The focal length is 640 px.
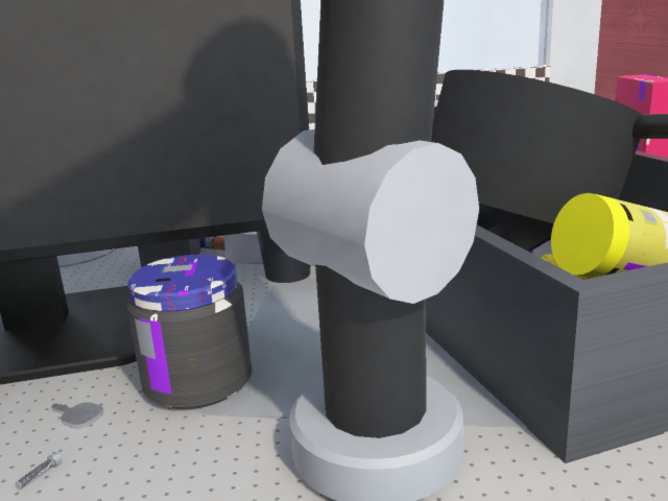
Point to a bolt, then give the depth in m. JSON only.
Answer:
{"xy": [40, 470], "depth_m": 0.427}

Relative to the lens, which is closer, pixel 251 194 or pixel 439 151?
pixel 439 151

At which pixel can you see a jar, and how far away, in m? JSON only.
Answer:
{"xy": [189, 331], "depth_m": 0.465}

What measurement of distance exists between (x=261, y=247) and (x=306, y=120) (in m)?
0.168

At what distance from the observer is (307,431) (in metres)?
0.401

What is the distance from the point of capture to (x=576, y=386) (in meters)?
0.395

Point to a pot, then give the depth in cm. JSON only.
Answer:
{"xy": [539, 139], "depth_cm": 55.8}

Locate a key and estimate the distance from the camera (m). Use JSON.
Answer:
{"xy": [78, 414], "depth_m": 0.490}

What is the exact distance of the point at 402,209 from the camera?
32.7 centimetres

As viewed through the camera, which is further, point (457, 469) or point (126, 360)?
point (126, 360)

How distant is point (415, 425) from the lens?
1.313ft

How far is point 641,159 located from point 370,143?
1.549ft

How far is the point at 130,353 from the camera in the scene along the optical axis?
565mm

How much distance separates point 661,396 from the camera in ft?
1.390

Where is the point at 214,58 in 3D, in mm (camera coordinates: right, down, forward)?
(-106, -171, 574)

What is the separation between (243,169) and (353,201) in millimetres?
311

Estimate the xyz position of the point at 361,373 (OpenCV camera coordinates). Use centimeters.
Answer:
(1.6, 7.2, 37.7)

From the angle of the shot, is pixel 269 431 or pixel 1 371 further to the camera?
pixel 1 371

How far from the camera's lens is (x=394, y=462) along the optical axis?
371mm

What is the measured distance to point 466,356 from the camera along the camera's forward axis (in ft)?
1.709

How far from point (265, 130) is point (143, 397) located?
0.262 metres
